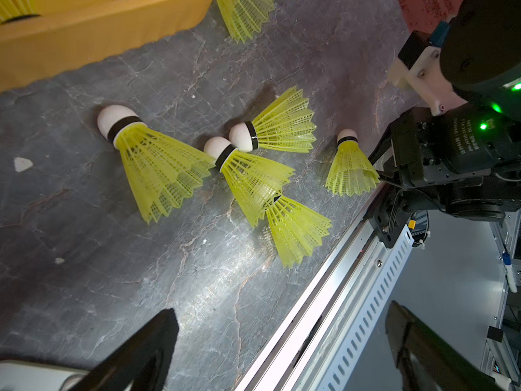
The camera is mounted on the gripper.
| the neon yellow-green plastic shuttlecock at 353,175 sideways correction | 88 millimetres right. |
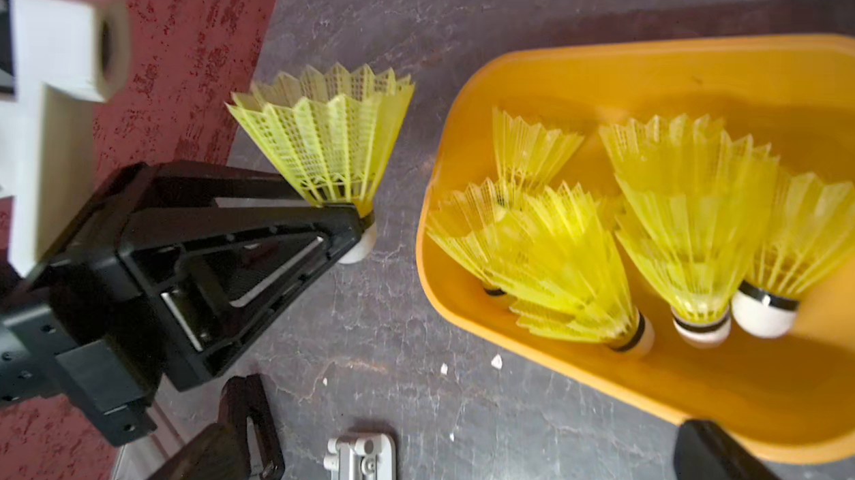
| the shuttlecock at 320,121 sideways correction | 51 millimetres left. |
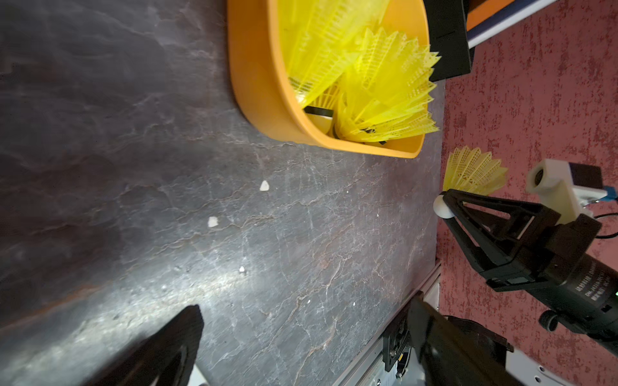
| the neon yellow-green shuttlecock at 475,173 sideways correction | 193 millimetres right. |
